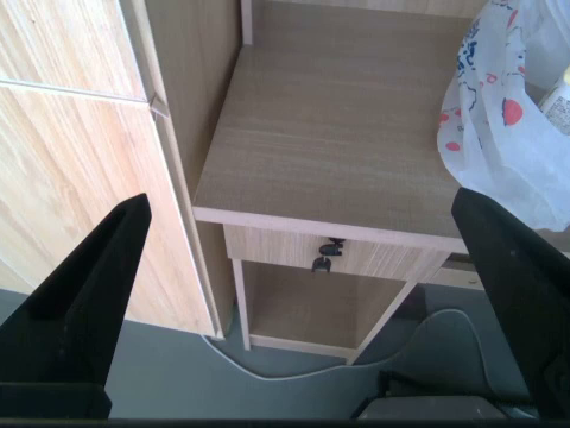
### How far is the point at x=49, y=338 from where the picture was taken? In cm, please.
Maybe 7.4 centimetres.

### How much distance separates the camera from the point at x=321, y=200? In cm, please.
Depth: 44.3 centimetres.

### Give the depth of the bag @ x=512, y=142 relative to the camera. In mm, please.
Around 414 millimetres.

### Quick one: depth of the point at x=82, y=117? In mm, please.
Estimated at 393 millimetres.

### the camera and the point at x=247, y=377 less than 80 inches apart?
yes

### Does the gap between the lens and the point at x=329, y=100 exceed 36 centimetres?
yes

